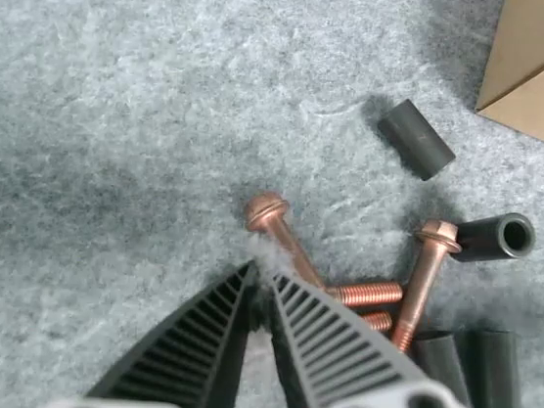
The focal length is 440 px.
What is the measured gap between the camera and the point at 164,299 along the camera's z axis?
0.175m

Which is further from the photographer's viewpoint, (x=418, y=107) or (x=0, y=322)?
(x=418, y=107)

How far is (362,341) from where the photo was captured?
0.091 meters

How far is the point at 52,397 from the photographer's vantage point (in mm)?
163

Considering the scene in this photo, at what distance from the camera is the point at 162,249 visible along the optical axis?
0.178 meters

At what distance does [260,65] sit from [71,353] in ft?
0.459

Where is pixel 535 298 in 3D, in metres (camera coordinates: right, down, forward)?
(0.116, 0.042, 0.191)

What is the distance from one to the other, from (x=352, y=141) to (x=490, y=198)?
0.068 metres

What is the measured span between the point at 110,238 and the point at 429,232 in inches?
5.08

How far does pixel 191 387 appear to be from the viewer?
8.6 cm

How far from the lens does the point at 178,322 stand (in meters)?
0.103

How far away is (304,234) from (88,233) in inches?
3.39

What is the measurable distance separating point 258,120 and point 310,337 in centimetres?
11.7

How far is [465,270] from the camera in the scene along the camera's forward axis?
0.191 m

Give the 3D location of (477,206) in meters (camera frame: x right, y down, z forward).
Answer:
(0.093, 0.001, 0.198)

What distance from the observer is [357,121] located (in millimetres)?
198

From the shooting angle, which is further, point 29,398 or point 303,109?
point 303,109

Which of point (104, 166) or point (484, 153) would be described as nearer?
point (104, 166)

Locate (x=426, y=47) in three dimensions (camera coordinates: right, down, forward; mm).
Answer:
(74, -75, 210)

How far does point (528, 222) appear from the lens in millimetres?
167

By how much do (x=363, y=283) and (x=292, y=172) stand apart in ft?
0.183
